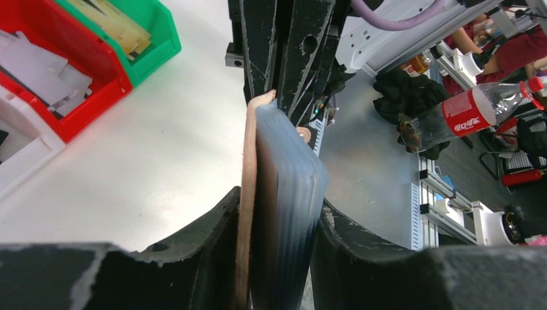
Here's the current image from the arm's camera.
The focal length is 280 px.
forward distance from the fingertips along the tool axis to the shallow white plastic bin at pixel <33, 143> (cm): 13.0
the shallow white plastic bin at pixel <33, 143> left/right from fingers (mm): left by 273
